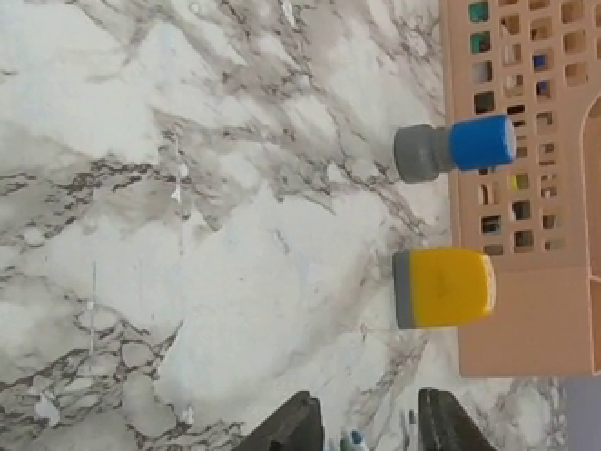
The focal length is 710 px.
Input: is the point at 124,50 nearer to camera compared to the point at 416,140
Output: yes
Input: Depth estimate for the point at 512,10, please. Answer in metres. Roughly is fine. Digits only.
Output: 0.48
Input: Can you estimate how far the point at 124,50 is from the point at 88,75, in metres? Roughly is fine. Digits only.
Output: 0.02
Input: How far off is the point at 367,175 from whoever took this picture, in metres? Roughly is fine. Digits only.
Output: 0.38
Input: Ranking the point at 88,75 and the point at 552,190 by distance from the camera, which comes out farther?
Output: point at 552,190
